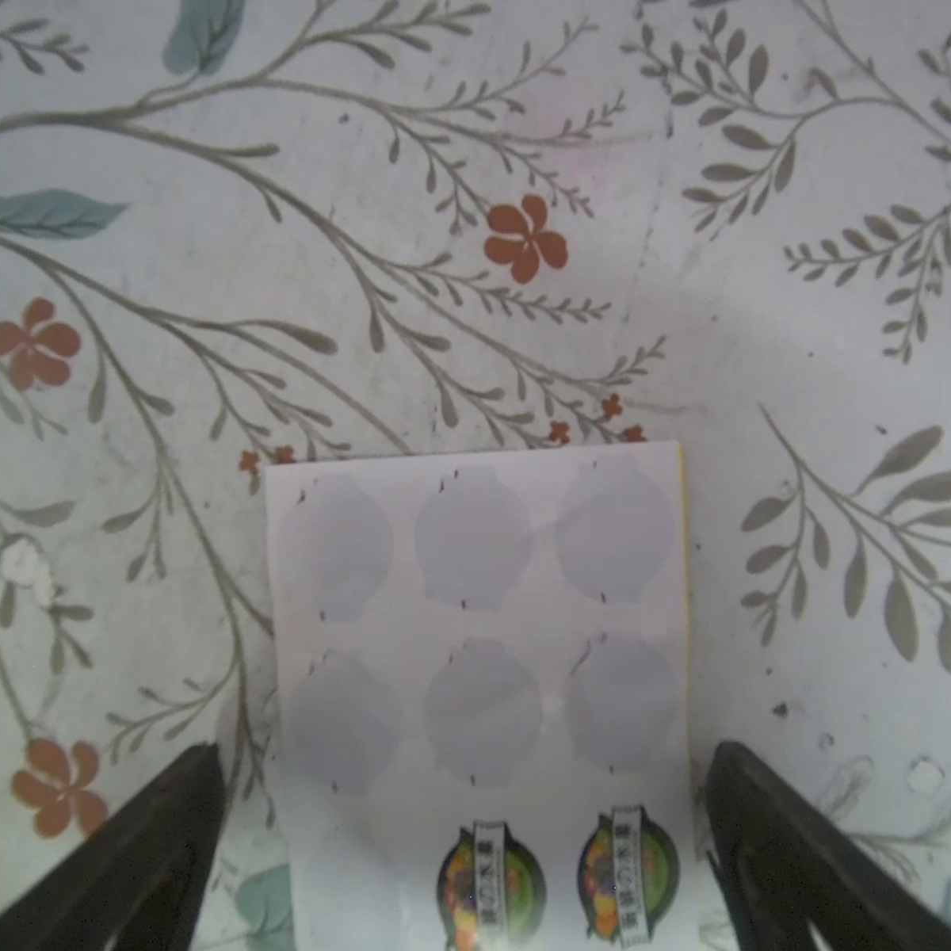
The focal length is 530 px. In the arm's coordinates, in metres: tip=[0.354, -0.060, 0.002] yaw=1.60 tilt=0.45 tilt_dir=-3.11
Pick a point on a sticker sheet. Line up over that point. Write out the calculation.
Sticker sheet: at (478, 625)
Spot straight below the gripper: (478, 769)
Offset right in the image ≈ 0.000 m
Offset up in the image ≈ 0.025 m
Image right, in the arm's axes = (cos(yaw), sin(yaw)) = (cos(1.60), sin(1.60)) = (-0.029, 1.000)
Image up, in the arm's axes = (-sin(yaw), cos(yaw)) = (-1.000, -0.029)
Move = offset right × image right + offset up × image up = 0.000 × (-0.029, 1.000) + 0.025 × (-1.000, -0.029) = (-0.025, -0.001) m
Goal = tip + move = (0.354, -0.060) + (-0.025, -0.001) = (0.329, -0.061) m
Distance to move = √((-0.025)² + (-0.001)²) = 0.025 m
Lined up already (within 0.02 m)? 0.025 ≥ 0.02, so no
